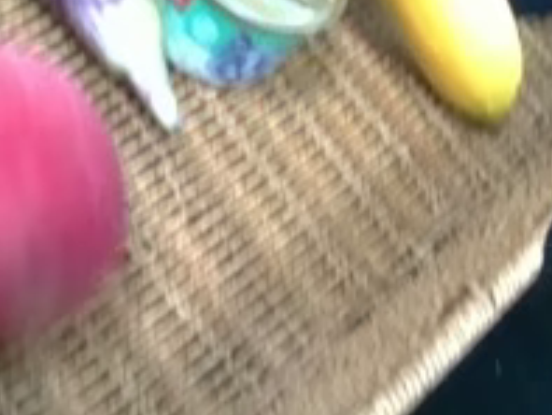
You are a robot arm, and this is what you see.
Question: Pixel x=46, y=51 closer than 20 cm to the lens?
Answer: No.

Question: Pixel x=284, y=158 closer than 40 cm to the lens?
Answer: Yes.

Question: Pixel x=205, y=393 closer than 20 cm to the lens?
Answer: No.

Question: Pixel x=390, y=248 closer than 12 cm to the lens?
Answer: No.

Question: Pixel x=444, y=225 closer than 20 cm to the lens?
Answer: No.

Question: Pixel x=382, y=203 closer than 40 cm to the lens?
Answer: Yes.

Question: what is distance of pixel x=376, y=413 to the camera
Round it.
Answer: It's about 19 cm away.

